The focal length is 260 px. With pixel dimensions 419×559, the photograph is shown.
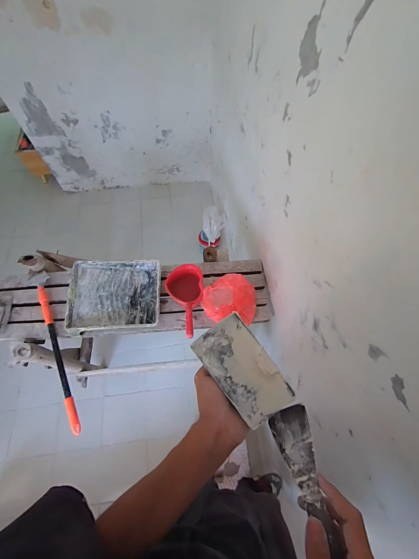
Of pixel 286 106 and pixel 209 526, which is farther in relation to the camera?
pixel 286 106

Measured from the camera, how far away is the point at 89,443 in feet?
6.019

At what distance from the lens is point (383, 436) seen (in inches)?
19.05

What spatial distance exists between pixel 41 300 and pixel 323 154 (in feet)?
3.583

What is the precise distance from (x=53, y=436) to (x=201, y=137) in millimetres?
2577

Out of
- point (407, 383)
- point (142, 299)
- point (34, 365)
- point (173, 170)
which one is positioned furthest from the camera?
point (173, 170)

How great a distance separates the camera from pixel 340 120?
0.510 m

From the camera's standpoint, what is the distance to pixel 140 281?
3.554 feet

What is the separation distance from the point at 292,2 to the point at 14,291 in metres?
1.314

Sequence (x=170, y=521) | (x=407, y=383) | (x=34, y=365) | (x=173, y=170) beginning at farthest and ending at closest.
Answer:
(x=173, y=170), (x=34, y=365), (x=407, y=383), (x=170, y=521)

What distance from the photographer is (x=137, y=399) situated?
1.964 m

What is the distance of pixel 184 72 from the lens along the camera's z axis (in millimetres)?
1977

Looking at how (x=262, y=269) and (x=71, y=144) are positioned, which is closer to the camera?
(x=262, y=269)

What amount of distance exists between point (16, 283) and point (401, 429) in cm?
134.6

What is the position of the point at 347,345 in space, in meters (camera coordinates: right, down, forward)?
(0.304, 0.146, 0.570)

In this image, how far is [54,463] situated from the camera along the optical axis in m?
1.752

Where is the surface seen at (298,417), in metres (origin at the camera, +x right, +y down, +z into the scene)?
(0.106, 0.164, 0.307)

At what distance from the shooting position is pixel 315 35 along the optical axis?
0.551 m

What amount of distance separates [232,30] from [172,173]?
1.510m

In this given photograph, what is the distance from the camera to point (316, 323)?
69.9cm

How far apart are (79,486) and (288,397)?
85.60 inches

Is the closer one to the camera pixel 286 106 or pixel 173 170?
pixel 286 106

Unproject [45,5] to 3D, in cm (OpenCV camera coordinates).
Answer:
(-91.8, -153.2, 145.0)
